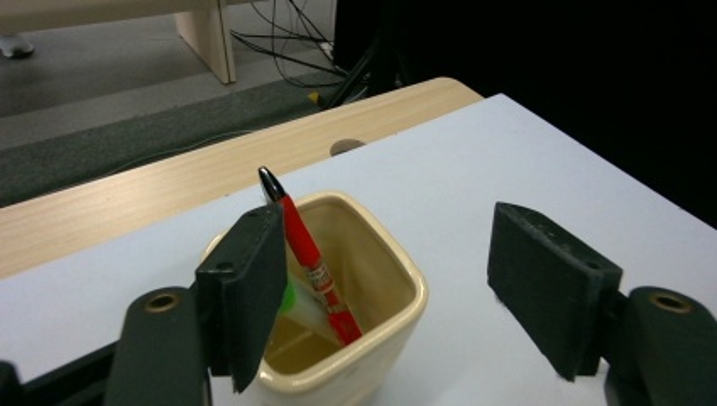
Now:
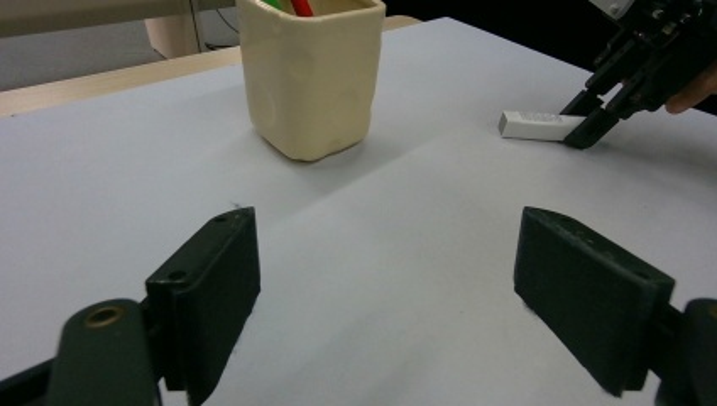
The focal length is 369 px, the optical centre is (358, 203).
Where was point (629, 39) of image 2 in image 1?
out of view
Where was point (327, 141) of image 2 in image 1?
out of view
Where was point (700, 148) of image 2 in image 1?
out of view
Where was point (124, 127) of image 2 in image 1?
[70, 338]
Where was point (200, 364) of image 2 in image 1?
on the gripper
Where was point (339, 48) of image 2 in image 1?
[348, 381]
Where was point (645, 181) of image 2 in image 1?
out of view
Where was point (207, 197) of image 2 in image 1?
out of view
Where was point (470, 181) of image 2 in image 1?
out of view
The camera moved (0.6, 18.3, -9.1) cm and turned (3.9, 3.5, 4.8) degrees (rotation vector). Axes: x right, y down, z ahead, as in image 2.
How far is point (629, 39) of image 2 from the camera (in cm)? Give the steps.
Same point in image 1: out of view, so can't triangulate
Estimated depth ≈ 31.9 cm
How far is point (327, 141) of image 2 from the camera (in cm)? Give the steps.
Same point in image 1: out of view, so can't triangulate
Estimated depth ≈ 27.9 cm
